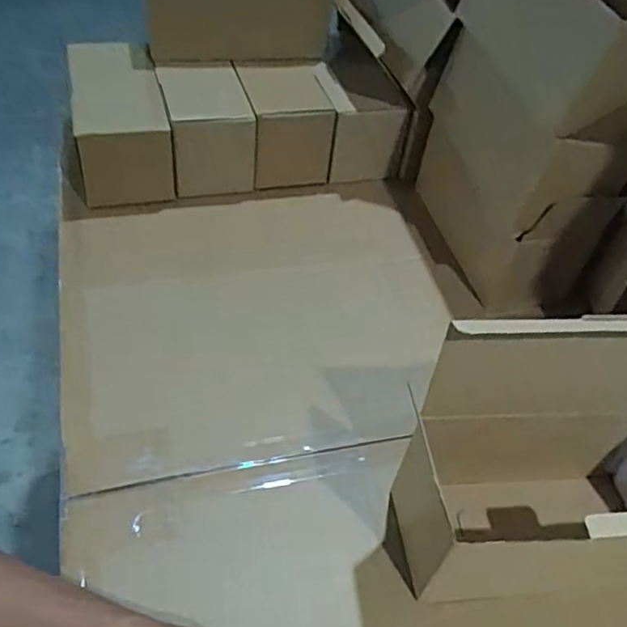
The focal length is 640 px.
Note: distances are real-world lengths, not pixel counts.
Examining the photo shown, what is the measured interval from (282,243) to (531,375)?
33.0cm

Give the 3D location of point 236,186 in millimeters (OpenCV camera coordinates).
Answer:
(-89, -147, 736)

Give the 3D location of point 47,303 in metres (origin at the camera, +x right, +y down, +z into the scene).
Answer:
(-0.640, -0.023, 1.529)

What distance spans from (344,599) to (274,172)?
47.5 cm

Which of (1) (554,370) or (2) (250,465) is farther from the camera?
(2) (250,465)

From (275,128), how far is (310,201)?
0.094 meters

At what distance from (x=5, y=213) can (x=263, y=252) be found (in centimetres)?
136.6

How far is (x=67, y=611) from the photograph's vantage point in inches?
14.37

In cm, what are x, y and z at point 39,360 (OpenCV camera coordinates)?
(-60.8, 10.4, 140.9)

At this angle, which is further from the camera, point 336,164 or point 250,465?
point 336,164

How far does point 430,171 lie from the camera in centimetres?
70.6

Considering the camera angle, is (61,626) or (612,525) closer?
(61,626)

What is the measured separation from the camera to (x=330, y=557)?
0.463 meters

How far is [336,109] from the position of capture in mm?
727

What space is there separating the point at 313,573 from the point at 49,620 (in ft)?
0.584

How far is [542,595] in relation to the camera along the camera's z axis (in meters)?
0.456

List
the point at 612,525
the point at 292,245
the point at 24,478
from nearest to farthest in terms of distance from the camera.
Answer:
the point at 612,525 < the point at 292,245 < the point at 24,478

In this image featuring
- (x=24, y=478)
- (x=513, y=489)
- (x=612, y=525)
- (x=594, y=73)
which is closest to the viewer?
(x=612, y=525)

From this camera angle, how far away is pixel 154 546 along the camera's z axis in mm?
453

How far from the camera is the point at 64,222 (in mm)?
672

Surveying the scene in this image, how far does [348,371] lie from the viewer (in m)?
0.579

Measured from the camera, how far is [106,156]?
26.03 inches

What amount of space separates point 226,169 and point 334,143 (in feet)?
0.431
